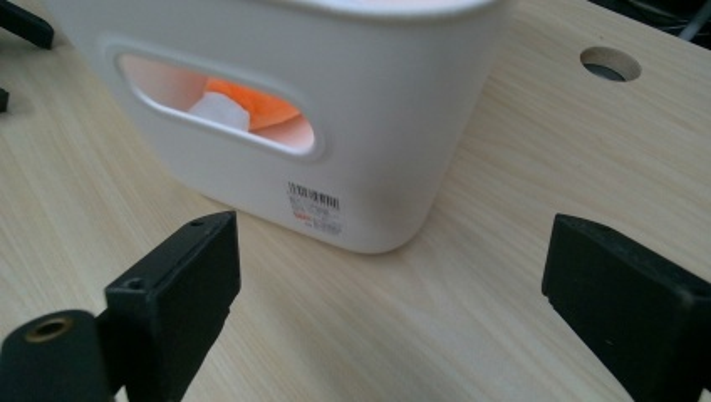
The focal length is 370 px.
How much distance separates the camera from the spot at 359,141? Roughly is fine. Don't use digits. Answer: Five inches
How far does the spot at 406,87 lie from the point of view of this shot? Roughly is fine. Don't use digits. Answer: Four inches
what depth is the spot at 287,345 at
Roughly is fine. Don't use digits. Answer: Seven inches
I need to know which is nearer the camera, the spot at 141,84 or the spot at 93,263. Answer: The spot at 141,84
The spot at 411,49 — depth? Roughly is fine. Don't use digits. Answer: Four inches
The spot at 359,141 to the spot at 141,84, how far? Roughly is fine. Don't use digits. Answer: Four inches
